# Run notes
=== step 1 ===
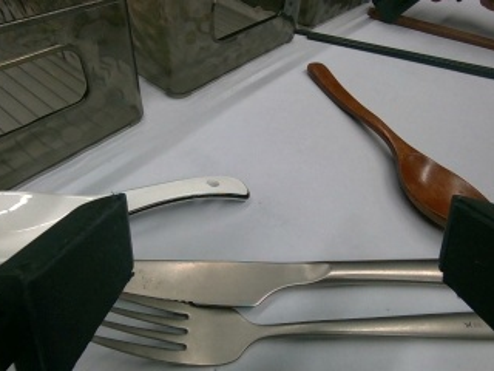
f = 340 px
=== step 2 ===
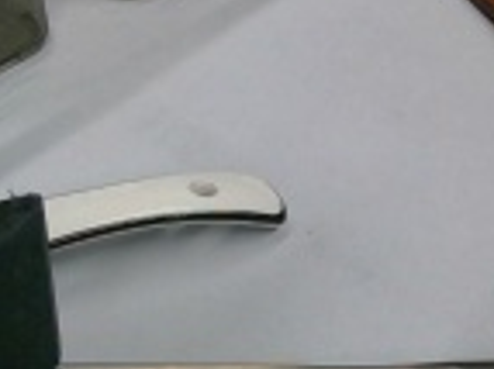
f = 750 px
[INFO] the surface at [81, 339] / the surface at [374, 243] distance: 7.1 cm
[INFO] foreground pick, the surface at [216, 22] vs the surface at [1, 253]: the surface at [1, 253]
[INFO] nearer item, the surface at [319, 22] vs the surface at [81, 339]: the surface at [81, 339]
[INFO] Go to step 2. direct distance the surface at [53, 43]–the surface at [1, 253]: 15.4 cm
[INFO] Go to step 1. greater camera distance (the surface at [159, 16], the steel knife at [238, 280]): the surface at [159, 16]
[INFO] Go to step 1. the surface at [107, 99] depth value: 19.0 cm
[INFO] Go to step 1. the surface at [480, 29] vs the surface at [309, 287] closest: the surface at [309, 287]
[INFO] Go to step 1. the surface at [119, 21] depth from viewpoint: 17.0 cm
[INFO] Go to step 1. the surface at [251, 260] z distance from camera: 16.0 cm
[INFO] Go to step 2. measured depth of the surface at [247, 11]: 24.1 cm
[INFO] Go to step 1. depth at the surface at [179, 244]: 16.2 cm
